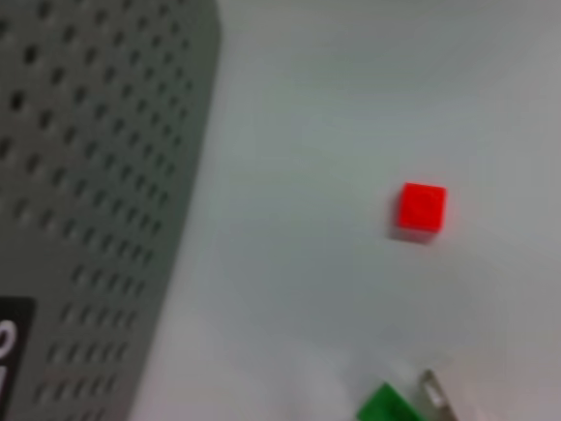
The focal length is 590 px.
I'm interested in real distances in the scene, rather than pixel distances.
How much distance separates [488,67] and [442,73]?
1.8 centimetres

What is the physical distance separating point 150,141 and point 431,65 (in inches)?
4.72

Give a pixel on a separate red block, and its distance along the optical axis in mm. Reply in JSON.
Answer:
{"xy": [422, 207], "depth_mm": 215}

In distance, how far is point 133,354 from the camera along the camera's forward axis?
0.657 feet

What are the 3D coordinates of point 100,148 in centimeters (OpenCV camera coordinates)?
(-4.6, -1.6, 15.3)

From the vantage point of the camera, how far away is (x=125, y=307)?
0.18 m

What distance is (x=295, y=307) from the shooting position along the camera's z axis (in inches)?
8.81

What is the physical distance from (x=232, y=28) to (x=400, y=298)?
13.2 centimetres

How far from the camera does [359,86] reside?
238 mm

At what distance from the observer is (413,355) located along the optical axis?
0.703 ft

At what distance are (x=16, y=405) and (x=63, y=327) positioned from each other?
0.83 inches

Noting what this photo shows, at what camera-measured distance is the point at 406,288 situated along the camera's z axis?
0.720 feet

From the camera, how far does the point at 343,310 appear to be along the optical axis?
0.22 m

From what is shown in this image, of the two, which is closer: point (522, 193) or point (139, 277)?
point (139, 277)

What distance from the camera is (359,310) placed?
22.0 cm

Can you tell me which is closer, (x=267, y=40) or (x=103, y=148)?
(x=103, y=148)

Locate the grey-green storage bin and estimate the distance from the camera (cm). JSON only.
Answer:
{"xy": [89, 164], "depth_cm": 14.9}

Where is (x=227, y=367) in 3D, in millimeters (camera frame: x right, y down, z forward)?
(-20, 59, 223)
